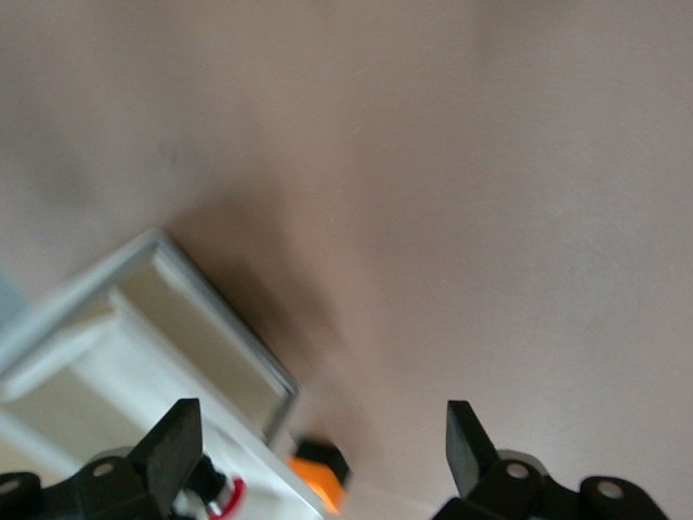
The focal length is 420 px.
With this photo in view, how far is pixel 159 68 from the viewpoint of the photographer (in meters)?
0.339

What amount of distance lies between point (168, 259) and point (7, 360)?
17.6cm

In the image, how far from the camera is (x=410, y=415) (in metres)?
0.506

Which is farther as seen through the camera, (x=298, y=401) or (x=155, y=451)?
(x=298, y=401)

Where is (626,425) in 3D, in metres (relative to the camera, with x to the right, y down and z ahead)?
(0.253, 0.147, 0.381)

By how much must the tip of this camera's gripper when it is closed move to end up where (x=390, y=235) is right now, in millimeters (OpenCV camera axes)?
(44, -87, 188)

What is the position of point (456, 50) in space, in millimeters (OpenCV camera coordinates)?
(64, -129, 250)

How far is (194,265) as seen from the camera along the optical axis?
488 millimetres

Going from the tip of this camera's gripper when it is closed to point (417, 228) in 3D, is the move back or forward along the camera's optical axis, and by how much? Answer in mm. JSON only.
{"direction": "forward", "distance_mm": 173}

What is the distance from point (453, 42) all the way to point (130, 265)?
0.374 metres

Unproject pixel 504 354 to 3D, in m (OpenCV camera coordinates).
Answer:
(0.142, 0.083, 0.386)

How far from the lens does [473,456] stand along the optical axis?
0.379 feet

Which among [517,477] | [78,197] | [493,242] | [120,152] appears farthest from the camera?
[78,197]

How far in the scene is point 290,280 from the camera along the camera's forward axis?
1.435 feet

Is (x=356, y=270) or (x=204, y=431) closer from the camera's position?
(x=356, y=270)

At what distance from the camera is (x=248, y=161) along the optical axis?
1.191ft

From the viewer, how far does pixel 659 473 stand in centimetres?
40.2

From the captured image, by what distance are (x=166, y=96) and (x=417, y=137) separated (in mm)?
219

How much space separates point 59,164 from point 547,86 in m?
0.496

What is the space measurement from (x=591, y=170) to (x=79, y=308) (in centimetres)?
43.2

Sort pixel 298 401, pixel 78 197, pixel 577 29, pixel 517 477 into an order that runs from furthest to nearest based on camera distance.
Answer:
pixel 298 401
pixel 78 197
pixel 577 29
pixel 517 477

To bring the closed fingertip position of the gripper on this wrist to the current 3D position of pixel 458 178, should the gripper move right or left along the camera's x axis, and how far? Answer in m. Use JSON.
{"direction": "right", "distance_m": 0.088}

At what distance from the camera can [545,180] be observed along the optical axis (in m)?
0.277

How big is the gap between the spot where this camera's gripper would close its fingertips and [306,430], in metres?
0.514

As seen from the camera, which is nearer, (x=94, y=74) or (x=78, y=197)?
(x=94, y=74)

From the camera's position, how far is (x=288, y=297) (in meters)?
0.456

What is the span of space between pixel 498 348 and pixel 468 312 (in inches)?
1.88
